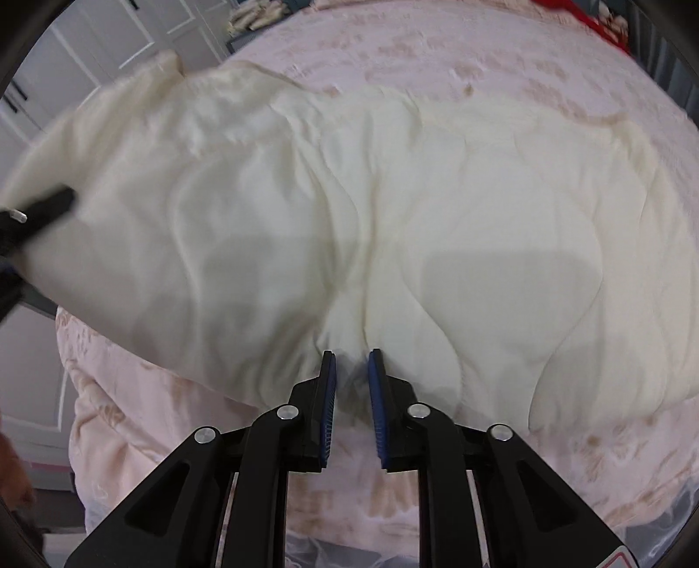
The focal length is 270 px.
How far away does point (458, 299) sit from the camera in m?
0.15

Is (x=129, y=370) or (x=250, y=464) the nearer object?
(x=250, y=464)

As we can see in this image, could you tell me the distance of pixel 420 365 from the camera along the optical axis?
14.0 centimetres

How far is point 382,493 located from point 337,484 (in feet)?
0.10

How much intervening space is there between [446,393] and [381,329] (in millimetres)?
52

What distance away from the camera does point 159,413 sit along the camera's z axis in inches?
7.09

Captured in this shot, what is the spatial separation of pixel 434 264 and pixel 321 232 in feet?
0.23

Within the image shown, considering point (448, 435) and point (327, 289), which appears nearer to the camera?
point (448, 435)

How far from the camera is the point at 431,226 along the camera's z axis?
16.0 cm

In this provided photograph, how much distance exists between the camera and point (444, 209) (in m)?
0.16

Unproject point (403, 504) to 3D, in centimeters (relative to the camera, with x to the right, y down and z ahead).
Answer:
(3.2, 12.9, 12.6)

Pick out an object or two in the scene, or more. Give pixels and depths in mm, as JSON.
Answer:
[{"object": "cream quilted garment", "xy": [350, 227], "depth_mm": 167}]

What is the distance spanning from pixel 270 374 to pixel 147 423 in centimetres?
16.7

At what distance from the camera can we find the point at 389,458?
65 mm

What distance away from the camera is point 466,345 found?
142 millimetres

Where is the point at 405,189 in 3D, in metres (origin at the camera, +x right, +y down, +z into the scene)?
(0.036, -0.070, 0.170)

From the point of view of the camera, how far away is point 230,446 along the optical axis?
0.07 meters

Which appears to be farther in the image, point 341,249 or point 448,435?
point 341,249
